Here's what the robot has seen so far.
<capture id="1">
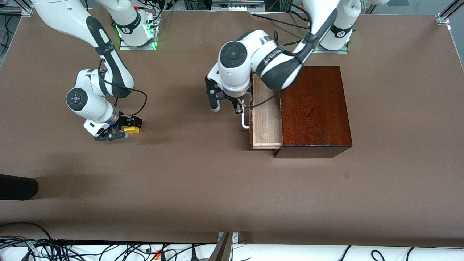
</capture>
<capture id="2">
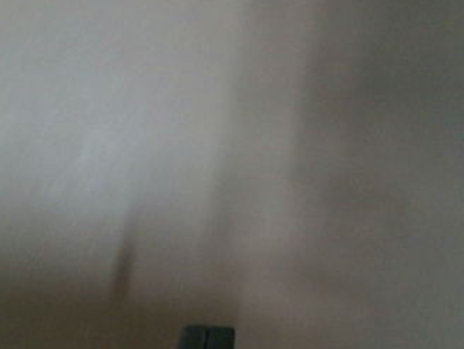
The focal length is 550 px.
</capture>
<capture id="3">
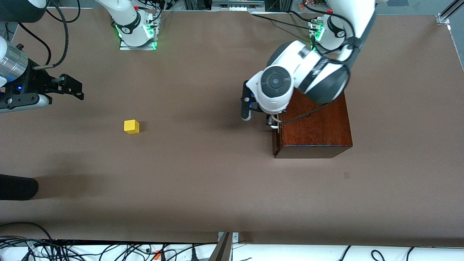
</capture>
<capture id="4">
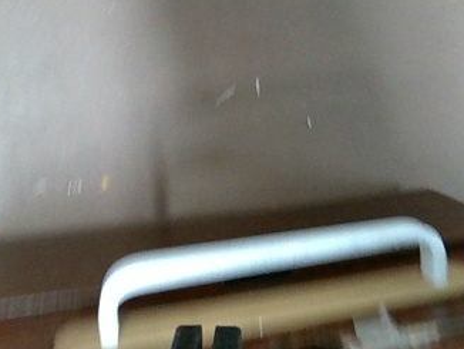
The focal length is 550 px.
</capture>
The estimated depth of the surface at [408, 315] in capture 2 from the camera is 0.363 m.
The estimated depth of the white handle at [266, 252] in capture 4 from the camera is 0.252 m.
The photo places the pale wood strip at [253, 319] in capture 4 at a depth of 0.250 m.
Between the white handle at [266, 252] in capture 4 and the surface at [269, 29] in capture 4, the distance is 0.187 m.
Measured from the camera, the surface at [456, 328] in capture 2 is 0.366 m away.
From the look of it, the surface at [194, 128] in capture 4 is 0.385 m from the camera.
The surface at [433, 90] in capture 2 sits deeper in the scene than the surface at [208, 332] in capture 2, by 0.182 m.
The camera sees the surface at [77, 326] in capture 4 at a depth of 0.262 m.
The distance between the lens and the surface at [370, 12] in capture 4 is 0.392 m.
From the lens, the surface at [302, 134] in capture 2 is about 0.340 m away.
